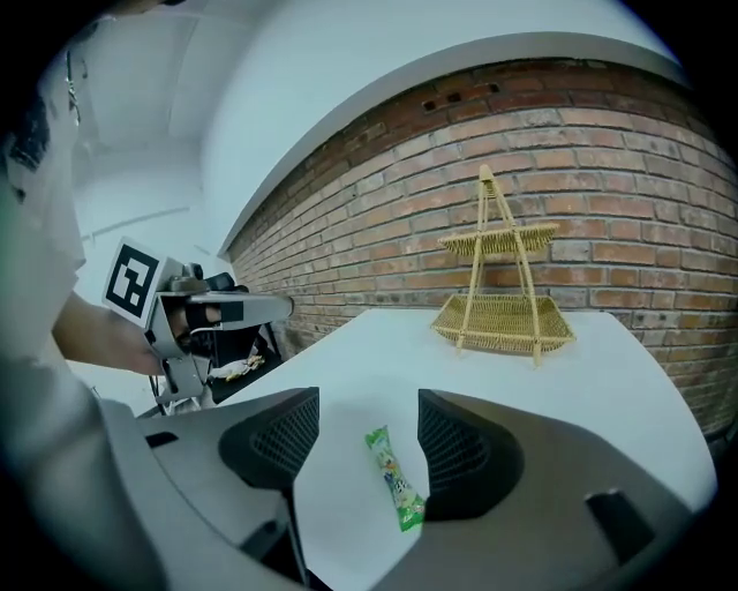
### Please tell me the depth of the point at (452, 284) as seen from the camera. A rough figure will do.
49 centimetres

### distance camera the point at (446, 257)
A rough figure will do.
48 centimetres

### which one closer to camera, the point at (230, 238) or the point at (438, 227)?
The point at (438, 227)

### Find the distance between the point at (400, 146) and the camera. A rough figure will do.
42 centimetres

